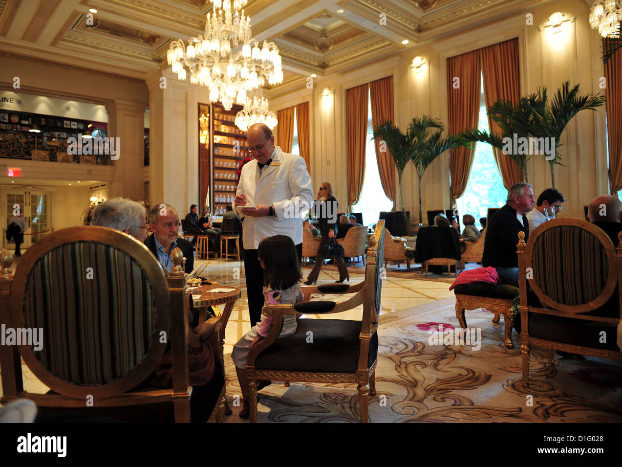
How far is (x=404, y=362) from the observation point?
273 centimetres

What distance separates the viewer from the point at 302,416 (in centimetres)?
195

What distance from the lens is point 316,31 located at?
1044 centimetres

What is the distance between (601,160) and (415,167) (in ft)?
12.1

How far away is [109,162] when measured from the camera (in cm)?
1315

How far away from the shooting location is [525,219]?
3546mm

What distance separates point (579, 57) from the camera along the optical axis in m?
7.48

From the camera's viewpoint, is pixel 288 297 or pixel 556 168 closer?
pixel 288 297

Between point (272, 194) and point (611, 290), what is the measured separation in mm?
1846

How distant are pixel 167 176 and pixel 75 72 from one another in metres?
3.86

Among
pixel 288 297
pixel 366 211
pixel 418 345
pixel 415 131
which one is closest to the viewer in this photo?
pixel 288 297

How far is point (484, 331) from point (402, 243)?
4131 mm

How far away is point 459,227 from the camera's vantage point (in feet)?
28.6

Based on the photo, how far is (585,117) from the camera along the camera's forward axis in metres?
7.45

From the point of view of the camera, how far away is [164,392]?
46.7 inches

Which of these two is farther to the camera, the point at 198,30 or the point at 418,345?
the point at 198,30

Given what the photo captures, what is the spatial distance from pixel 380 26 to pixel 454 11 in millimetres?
1534

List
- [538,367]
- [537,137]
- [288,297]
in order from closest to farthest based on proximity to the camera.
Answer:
[288,297], [538,367], [537,137]

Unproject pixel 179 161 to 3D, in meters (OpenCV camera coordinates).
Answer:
(-3.66, -1.99, 11.67)

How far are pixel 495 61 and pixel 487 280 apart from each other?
7131 mm

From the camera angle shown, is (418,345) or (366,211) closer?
(418,345)

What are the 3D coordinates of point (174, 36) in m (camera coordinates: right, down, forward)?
(-3.08, -4.43, 9.48)

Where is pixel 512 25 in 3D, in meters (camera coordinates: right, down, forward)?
(3.99, -4.11, 8.31)
